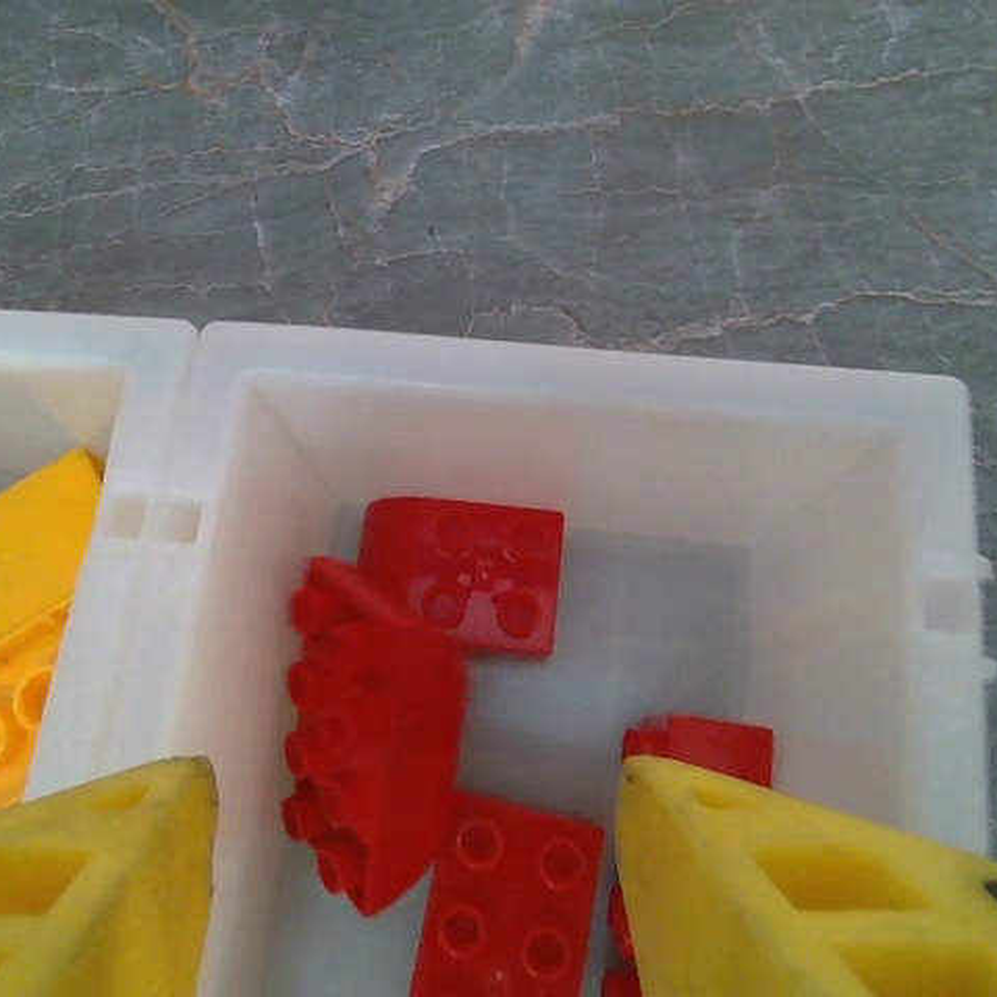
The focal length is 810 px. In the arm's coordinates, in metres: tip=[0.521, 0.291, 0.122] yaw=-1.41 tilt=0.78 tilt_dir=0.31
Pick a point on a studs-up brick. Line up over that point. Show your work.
Studs-up brick: pixel (505, 929)
Where the gripper would land: (472, 781)
Offset right in the image ≈ 0.006 m
Offset up in the image ≈ -0.027 m
Image right, in the arm's axes = (cos(yaw), sin(yaw)) = (cos(-1.41), sin(-1.41)) = (0.160, -0.987)
Image up, in the arm's axes = (-sin(yaw), cos(yaw)) = (0.987, 0.160)
Move = offset right · image right + offset up · image up = 0.006 · (0.160, -0.987) + (-0.027) · (0.987, 0.160) = (-0.026, -0.010) m
New position = tip + move = (0.521, 0.291) + (-0.026, -0.010) = (0.495, 0.281) m
Distance to move = √((-0.026)² + (-0.010)²) = 0.028 m
Already lined up (within 0.02 m)? 0.028 ≥ 0.02, so no
